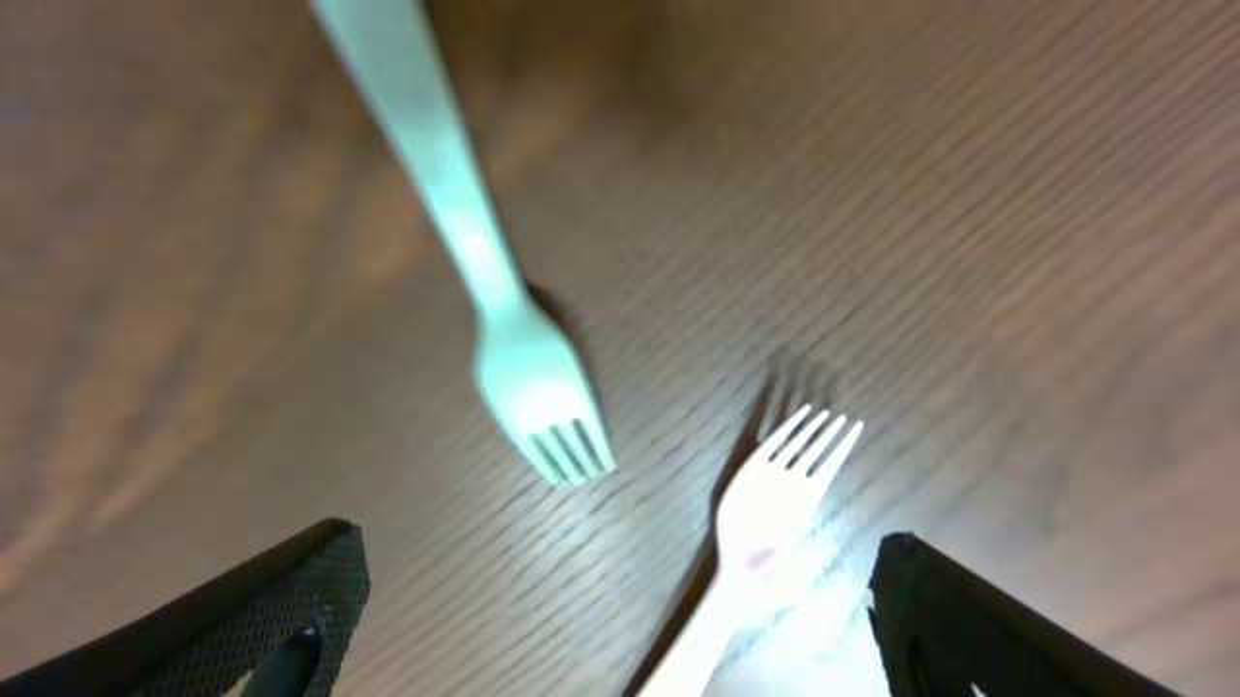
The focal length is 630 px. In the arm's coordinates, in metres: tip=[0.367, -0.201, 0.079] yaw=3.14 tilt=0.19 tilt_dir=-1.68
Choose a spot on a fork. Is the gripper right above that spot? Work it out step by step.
Fork: pixel (531, 378)
Spot straight below the gripper: (609, 396)
Offset right in the picture ≈ -0.021 m
Offset up in the picture ≈ 0.007 m
Picture right, in the arm's axes = (cos(yaw), sin(yaw)) = (cos(3.14), sin(3.14)) = (-1.000, 0.002)
Picture up, in the arm's axes = (-sin(yaw), cos(yaw)) = (-0.002, -1.000)
Move = offset right × picture right + offset up × picture up = -0.021 × (-1.000, 0.002) + 0.007 × (-0.002, -1.000) = (0.021, -0.007) m
New position = tip + move = (0.367, -0.201) + (0.021, -0.007) = (0.388, -0.208) m
Distance to move = √(0.021² + (-0.007)²) = 0.022 m
Lined up (within 0.02 m)? 0.022 ≥ 0.02, so no
